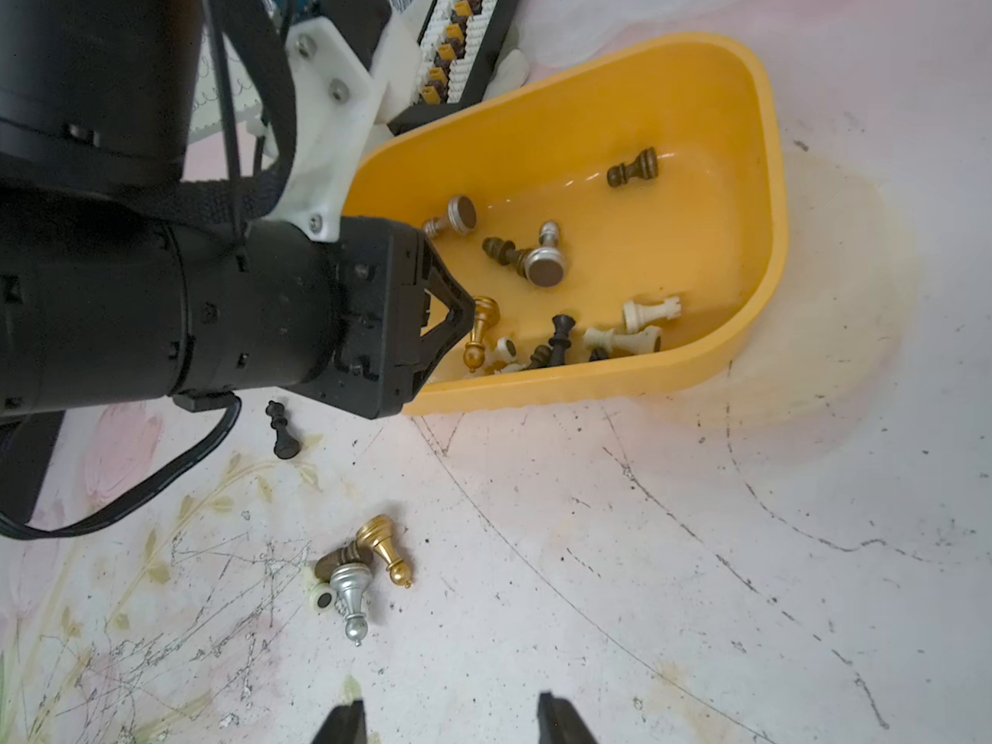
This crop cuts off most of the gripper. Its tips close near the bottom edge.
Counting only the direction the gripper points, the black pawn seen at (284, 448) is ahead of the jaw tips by 26 cm.
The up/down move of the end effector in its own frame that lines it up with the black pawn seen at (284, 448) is 8 cm down.
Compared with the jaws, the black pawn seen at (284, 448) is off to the left.
